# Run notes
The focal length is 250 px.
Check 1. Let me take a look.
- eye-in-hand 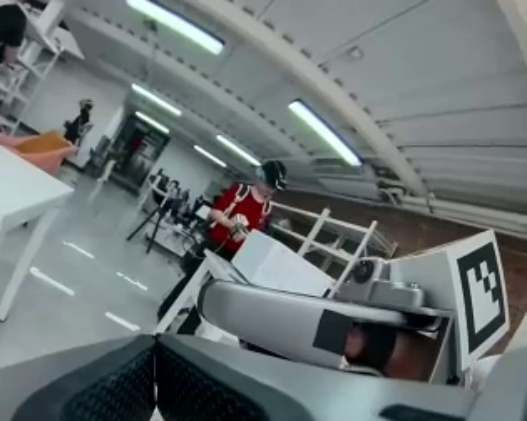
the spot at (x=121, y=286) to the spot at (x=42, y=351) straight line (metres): 1.14
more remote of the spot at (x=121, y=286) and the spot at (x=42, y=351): spot at (x=121, y=286)
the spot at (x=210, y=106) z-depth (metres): 4.53
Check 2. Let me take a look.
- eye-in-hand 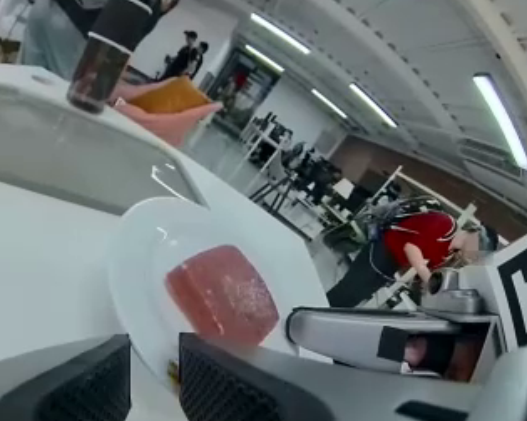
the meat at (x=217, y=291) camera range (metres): 0.14
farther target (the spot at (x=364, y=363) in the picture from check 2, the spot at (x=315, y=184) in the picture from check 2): spot at (x=315, y=184) in the picture from check 2
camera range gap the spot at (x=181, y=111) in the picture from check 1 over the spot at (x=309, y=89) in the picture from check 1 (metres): 1.62
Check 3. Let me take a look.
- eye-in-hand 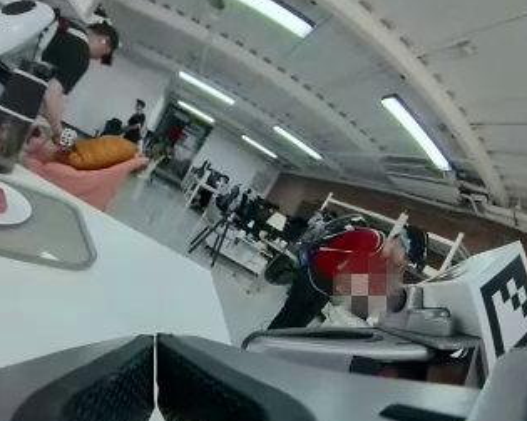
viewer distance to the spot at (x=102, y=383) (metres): 0.06
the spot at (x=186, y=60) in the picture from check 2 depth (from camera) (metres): 3.77
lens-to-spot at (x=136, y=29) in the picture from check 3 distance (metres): 3.35
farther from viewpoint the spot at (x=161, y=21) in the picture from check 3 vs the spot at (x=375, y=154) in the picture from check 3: spot at (x=375, y=154) in the picture from check 3
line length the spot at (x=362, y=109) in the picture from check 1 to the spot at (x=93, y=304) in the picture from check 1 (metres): 3.28
